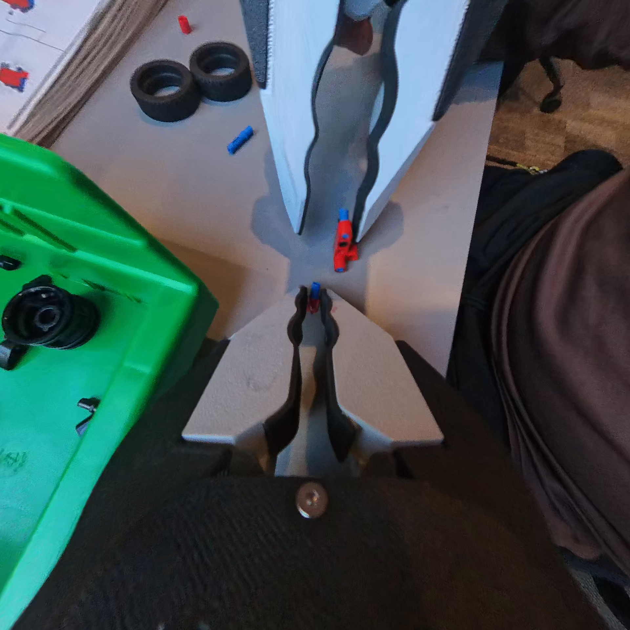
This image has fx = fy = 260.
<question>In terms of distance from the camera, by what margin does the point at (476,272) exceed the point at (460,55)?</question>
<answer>18.7 cm</answer>
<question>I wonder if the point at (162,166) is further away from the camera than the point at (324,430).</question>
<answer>Yep</answer>
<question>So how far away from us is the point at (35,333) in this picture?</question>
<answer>13.4 cm</answer>
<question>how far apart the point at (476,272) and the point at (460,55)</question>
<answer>22.9 cm</answer>
